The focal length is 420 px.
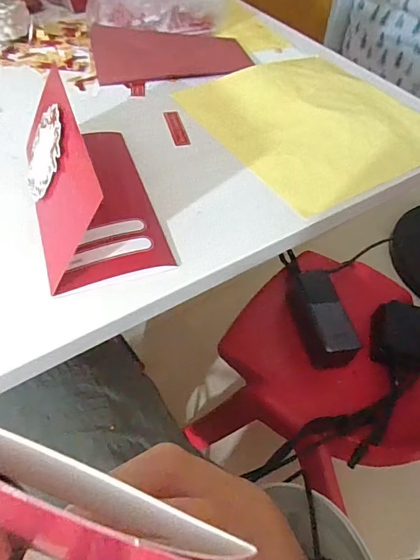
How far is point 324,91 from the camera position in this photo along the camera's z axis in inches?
18.05

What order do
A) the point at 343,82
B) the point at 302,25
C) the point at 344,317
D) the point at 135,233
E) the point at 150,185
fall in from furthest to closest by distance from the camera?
the point at 302,25 > the point at 344,317 > the point at 343,82 > the point at 150,185 > the point at 135,233

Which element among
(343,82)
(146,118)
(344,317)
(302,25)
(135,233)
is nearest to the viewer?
(135,233)

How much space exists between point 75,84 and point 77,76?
0.056 feet

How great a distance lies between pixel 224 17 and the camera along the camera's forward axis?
55.2 centimetres

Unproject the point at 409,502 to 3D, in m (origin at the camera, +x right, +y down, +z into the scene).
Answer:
(0.319, 0.356, 0.672)

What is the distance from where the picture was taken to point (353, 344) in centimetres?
53.2

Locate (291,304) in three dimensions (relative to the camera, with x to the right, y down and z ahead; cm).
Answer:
(11.8, 3.5, 60.7)

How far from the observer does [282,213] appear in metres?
0.341

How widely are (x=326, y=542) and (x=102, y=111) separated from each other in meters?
0.475

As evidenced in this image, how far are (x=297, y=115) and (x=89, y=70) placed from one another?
238 mm

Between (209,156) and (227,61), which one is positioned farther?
(227,61)

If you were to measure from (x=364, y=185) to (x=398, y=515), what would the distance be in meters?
0.575

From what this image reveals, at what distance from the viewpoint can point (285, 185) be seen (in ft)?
1.195

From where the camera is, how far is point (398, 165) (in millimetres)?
384

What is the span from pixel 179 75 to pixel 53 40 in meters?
0.164

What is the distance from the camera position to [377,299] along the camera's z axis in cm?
63.7

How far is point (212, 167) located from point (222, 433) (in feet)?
1.365

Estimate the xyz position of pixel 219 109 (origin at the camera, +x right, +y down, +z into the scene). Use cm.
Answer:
(1.0, -17.7, 43.7)

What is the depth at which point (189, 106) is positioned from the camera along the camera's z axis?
0.440 metres

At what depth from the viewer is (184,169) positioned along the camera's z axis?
0.369 meters

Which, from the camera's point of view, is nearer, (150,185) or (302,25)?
(150,185)

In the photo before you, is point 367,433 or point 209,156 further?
point 367,433
